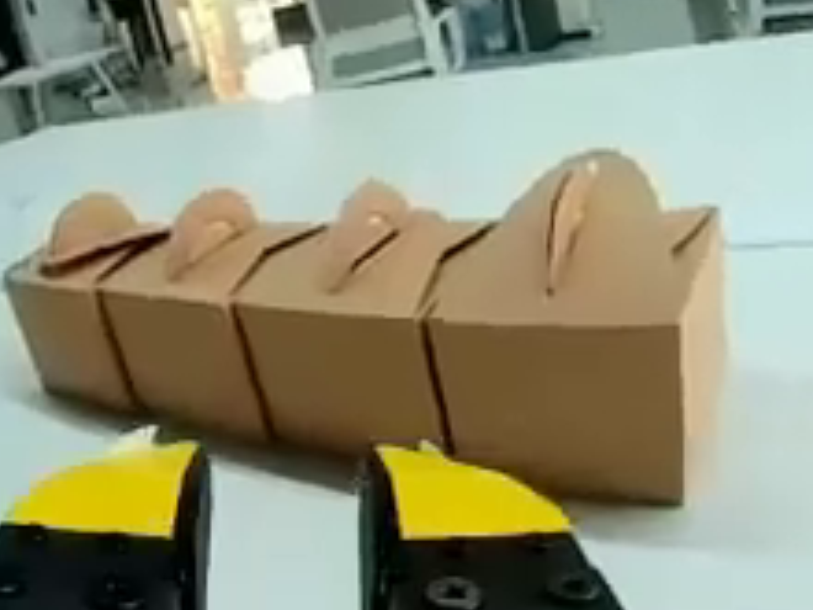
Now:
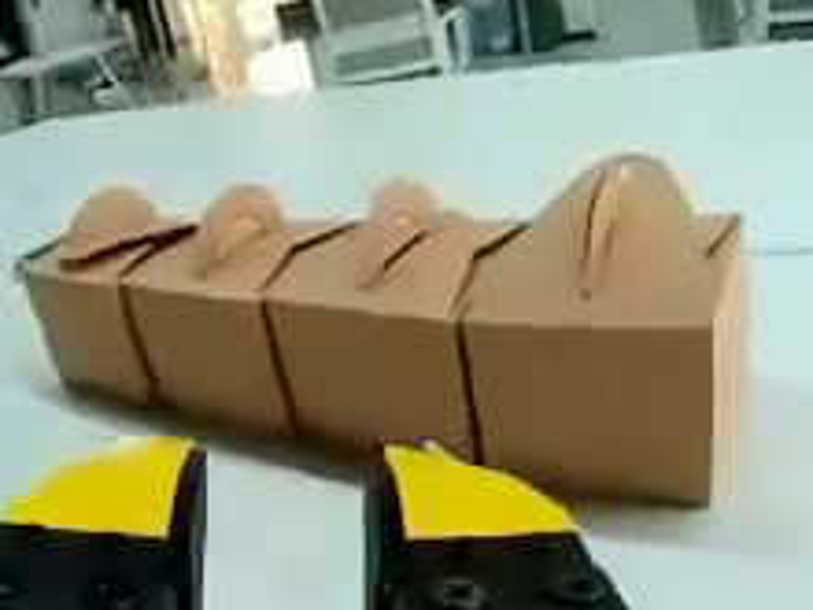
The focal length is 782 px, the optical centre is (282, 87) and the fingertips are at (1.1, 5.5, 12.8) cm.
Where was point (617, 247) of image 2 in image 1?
[581, 244]
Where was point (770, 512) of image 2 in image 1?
[753, 503]
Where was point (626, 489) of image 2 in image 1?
[597, 488]
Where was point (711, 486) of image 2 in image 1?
[683, 484]
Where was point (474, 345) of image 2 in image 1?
[441, 345]
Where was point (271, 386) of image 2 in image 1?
[244, 389]
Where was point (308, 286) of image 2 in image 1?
[277, 288]
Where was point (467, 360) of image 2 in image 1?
[434, 360]
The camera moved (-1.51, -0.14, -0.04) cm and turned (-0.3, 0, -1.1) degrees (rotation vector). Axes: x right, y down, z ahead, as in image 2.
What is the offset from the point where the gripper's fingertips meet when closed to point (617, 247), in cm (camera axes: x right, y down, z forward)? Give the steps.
In image 1: (581, 244)
Lens distortion: too large to triangulate
Depth ≈ 25.9 cm
Right of the camera ≈ 12.0 cm
Down from the camera ≈ 5.7 cm
From the fingertips = (right, down, depth) - fingertips = (12.0, 5.7, 25.9) - (1.1, 5.5, 12.8) = (10.9, 0.2, 13.1) cm
Between the fingers? no
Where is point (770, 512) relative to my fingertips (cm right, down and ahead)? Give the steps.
In image 1: (753, 503)
Lens distortion: too large to triangulate
Depth ≈ 21.0 cm
Right of the camera ≈ 17.6 cm
Down from the camera ≈ 15.3 cm
From the fingertips = (right, down, depth) - fingertips = (17.6, 15.3, 21.0) - (1.1, 5.5, 12.8) = (16.5, 9.8, 8.2) cm
Between the fingers? no
